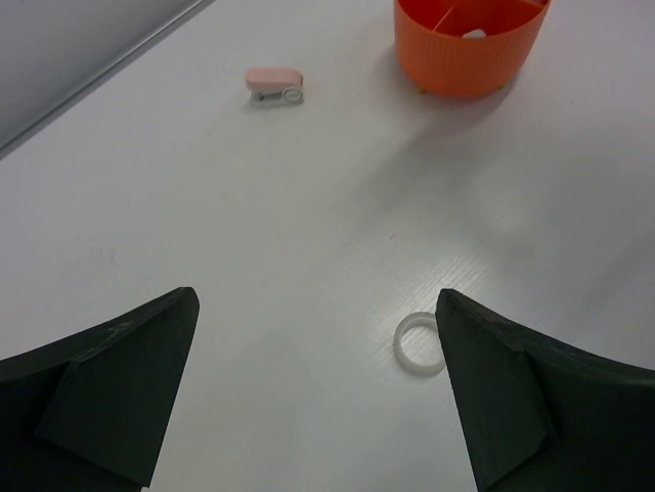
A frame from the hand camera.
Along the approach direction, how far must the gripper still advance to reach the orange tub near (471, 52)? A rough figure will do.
12 inches
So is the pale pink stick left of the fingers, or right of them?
left
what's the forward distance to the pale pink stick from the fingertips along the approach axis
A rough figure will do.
14 inches
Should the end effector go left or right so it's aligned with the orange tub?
right
